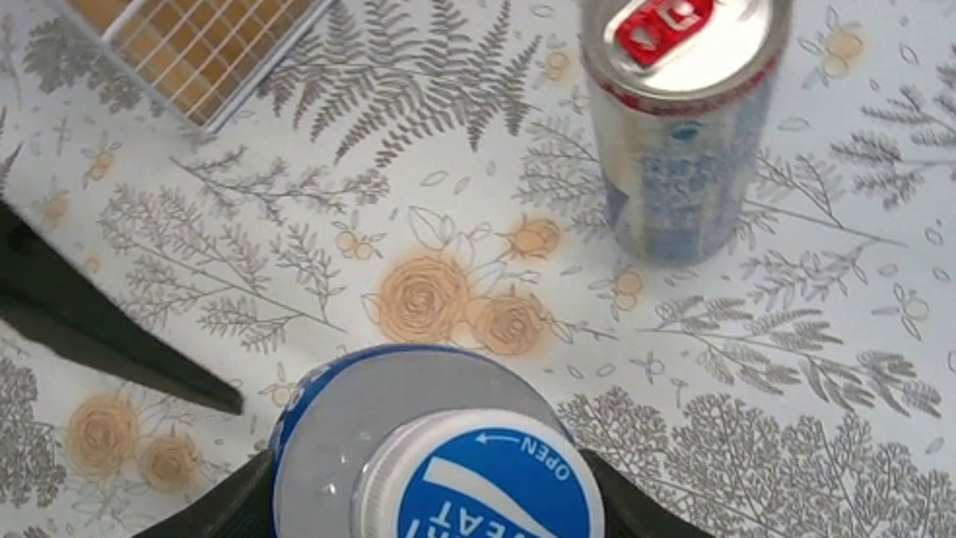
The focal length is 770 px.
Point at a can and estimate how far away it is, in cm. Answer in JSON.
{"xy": [688, 8], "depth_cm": 19.0}
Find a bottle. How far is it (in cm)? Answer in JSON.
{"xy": [438, 505], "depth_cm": 9.6}
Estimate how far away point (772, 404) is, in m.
0.292
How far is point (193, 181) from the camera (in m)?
0.383
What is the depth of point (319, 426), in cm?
13.5
